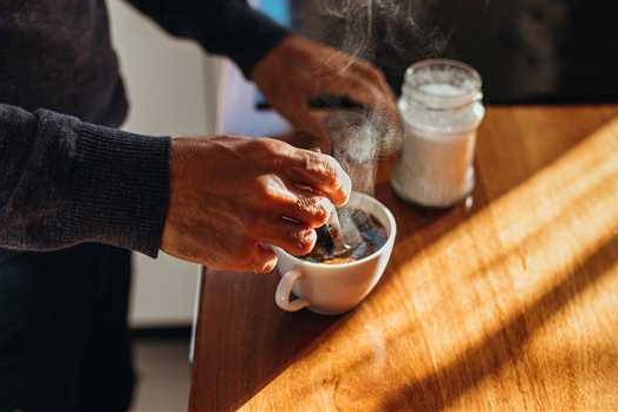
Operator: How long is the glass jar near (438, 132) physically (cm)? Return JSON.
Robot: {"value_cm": 12.4}
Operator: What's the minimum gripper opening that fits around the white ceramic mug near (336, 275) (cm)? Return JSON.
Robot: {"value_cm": 10.6}
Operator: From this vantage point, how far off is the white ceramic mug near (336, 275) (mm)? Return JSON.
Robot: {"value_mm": 910}
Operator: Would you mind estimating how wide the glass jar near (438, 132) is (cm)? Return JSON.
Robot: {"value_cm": 6.1}
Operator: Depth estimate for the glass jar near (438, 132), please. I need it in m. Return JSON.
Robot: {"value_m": 1.021}
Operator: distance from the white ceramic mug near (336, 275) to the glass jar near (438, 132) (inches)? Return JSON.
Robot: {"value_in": 7.1}
